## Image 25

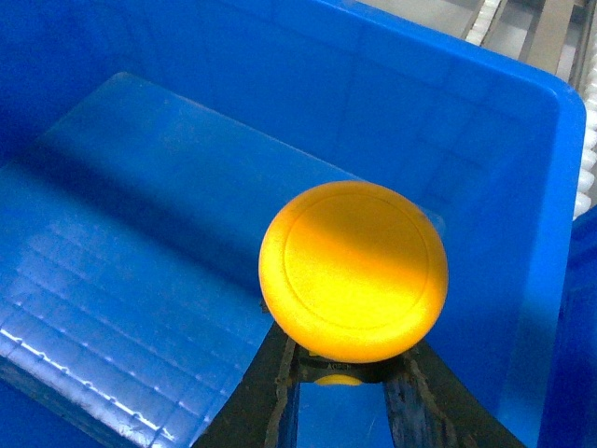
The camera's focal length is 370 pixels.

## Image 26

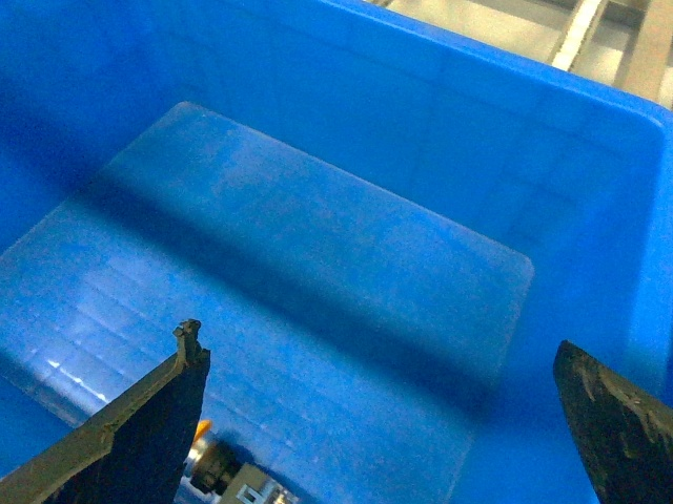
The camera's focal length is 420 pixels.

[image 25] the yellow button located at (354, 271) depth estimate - 70 millimeters
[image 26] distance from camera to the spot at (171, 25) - 363 millimeters
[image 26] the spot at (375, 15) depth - 265 millimeters
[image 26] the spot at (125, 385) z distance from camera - 304 millimeters
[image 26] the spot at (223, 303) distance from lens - 340 millimeters
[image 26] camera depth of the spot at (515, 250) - 363 millimeters
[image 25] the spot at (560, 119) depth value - 213 millimeters
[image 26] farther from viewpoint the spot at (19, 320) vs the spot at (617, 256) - the spot at (19, 320)
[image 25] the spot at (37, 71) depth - 339 millimeters
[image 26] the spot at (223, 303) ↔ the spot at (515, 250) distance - 249 millimeters
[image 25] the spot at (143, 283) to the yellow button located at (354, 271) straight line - 284 millimeters
